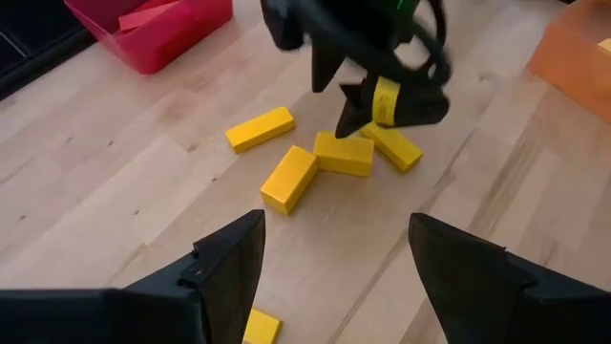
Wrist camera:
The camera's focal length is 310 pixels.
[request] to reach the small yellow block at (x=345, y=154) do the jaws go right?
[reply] yep
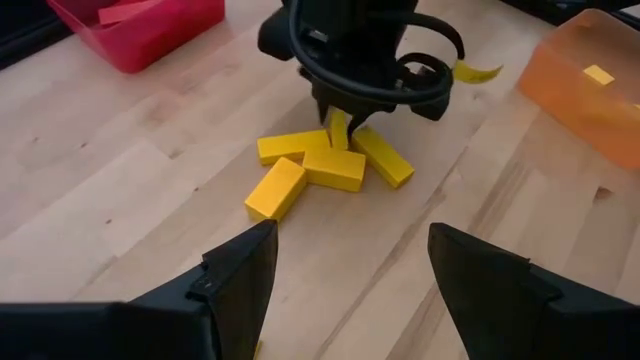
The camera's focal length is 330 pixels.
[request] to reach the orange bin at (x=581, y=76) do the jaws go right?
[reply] yep
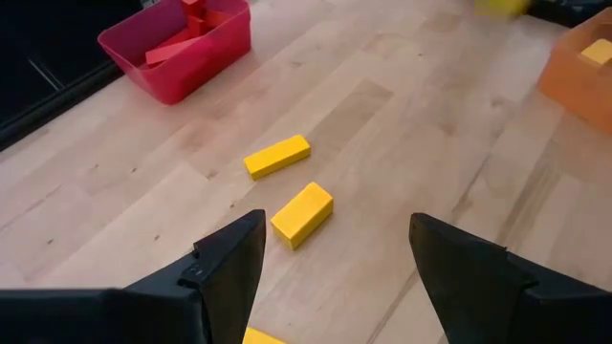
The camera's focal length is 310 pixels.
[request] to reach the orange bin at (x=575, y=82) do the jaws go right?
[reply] yep
